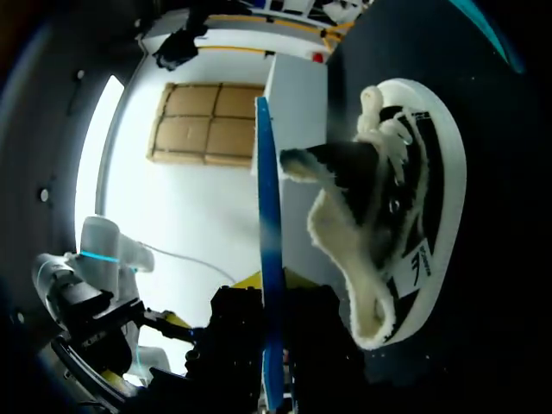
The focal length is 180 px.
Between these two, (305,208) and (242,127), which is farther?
(242,127)

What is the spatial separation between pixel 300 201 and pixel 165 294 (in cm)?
170.1

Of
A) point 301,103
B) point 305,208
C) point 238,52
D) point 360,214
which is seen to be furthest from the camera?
point 238,52

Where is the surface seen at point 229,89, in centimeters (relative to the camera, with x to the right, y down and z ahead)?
(-42.5, -105.1, 139.7)

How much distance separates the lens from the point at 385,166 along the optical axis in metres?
0.092

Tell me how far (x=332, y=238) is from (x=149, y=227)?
1.754 m

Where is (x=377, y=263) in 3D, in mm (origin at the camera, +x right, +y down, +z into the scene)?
(57, 34, 89)

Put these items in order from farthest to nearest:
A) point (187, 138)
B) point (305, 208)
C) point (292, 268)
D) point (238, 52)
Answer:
1. point (238, 52)
2. point (187, 138)
3. point (292, 268)
4. point (305, 208)

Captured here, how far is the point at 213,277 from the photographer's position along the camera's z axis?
59.10 inches

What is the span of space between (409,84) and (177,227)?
1.700 meters

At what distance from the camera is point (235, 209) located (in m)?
1.535

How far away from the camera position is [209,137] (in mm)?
1382

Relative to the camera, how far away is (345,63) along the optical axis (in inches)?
11.22

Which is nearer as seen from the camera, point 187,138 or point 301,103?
point 301,103

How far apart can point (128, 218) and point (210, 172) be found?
3.172 ft

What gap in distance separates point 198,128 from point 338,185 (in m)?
1.594

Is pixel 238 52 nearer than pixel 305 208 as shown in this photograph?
No

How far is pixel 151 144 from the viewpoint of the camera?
1.295 meters

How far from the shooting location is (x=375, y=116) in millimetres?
112

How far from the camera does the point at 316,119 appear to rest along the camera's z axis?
37.4 centimetres

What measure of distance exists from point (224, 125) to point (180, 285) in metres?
1.511

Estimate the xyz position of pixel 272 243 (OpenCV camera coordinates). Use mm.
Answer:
(-2, 16, 75)

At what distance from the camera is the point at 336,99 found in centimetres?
33.3
